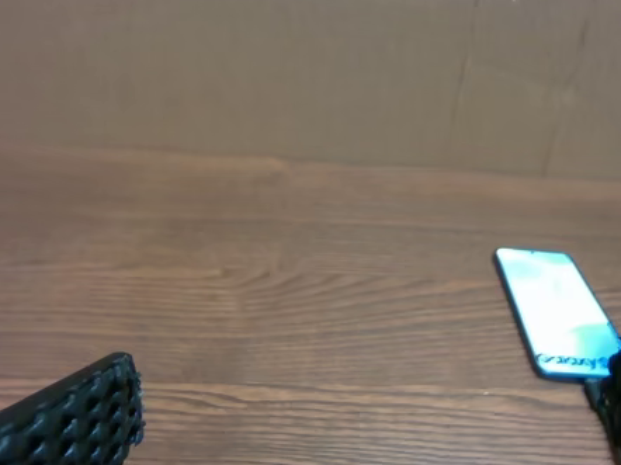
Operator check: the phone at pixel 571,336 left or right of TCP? Right
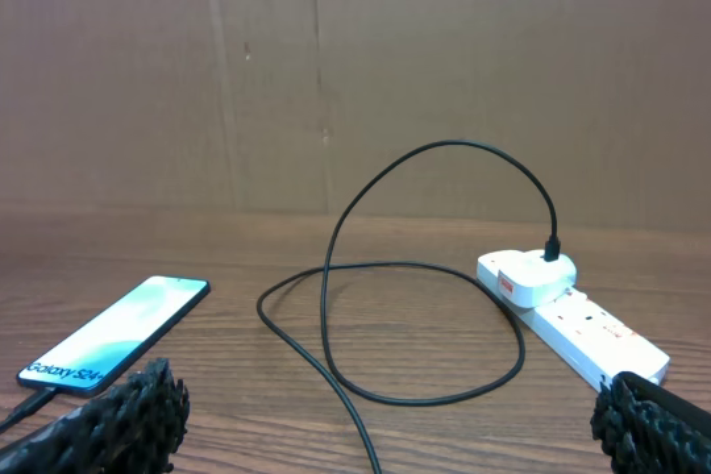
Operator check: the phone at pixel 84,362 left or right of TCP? Left
